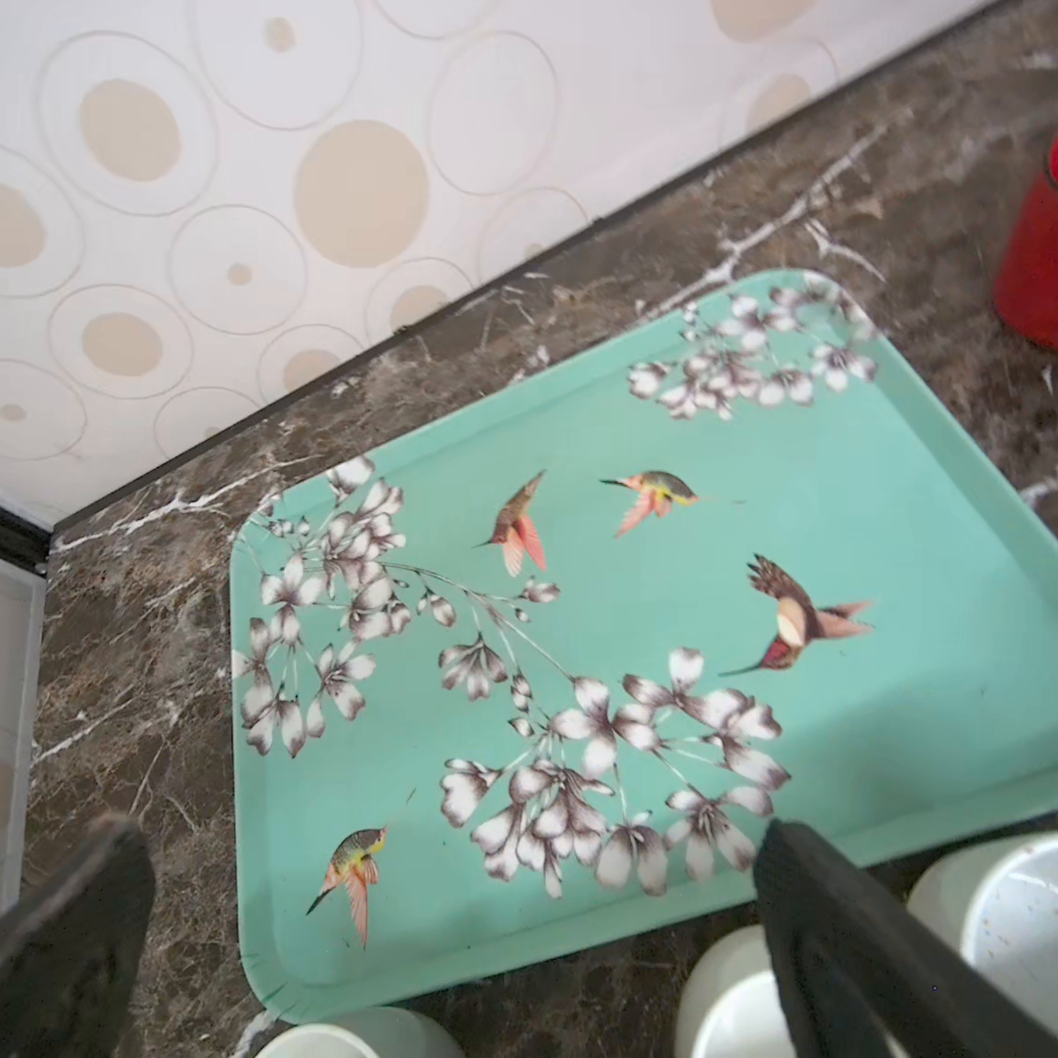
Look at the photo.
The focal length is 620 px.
Depth reading at the green tray at (920, 546)? Round it. Tell me briefly.
Answer: About 12 inches.
I need the width of the green tray at (920, 546). Round it. Tell me briefly.
Answer: Roughly 12 inches.
Estimate the actual length of the green tray at (920, 546). Round it. Tell me briefly.
Answer: Around 18 inches long.
